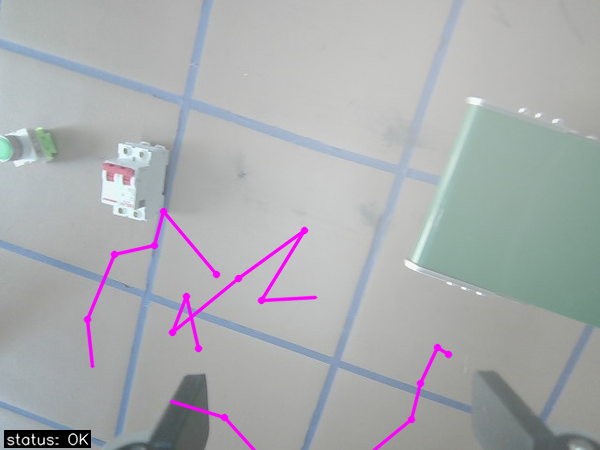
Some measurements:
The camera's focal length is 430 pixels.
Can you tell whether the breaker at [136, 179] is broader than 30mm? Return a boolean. True
